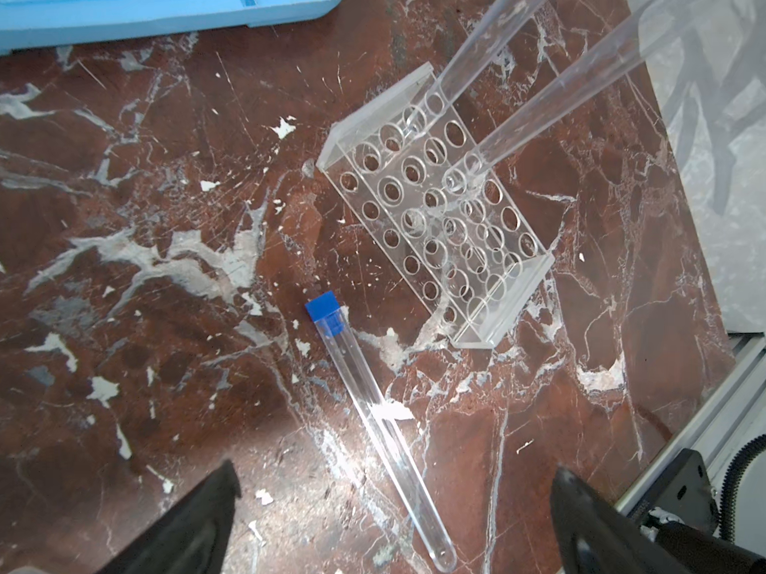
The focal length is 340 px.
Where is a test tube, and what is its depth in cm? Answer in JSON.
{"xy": [334, 330], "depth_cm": 17.2}
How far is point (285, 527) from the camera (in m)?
0.162
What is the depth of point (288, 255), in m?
0.176
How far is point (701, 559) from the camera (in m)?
0.228
